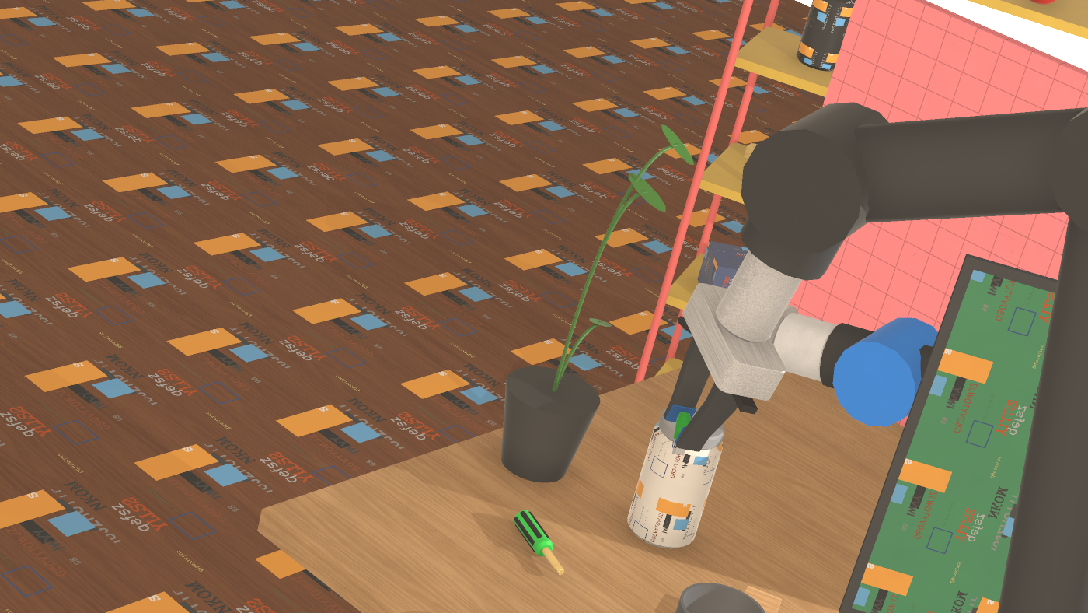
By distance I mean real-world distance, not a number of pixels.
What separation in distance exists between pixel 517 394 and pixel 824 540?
0.379m

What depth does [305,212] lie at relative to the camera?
442.0cm

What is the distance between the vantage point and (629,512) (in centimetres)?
210.1

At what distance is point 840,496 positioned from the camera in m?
2.275

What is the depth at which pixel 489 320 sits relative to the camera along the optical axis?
4.153 meters

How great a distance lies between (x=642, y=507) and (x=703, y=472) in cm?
7.9

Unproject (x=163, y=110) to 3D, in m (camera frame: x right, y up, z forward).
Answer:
(-0.911, 0.470, 4.760)

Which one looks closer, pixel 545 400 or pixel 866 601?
pixel 866 601

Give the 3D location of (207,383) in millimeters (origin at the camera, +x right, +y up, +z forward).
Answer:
(-616, -142, 3644)

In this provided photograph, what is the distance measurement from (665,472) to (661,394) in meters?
0.364

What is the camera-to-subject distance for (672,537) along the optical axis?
2072 mm

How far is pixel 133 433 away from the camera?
3.431 m

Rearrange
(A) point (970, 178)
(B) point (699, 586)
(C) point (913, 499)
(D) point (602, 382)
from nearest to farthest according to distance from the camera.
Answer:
(A) point (970, 178) < (C) point (913, 499) < (B) point (699, 586) < (D) point (602, 382)

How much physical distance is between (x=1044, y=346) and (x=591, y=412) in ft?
1.954

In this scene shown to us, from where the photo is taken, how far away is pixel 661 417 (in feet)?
6.722

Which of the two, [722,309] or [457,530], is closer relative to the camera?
[722,309]

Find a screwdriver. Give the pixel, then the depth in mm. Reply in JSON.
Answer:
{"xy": [536, 537], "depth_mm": 2011}

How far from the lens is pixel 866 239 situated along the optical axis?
2461mm
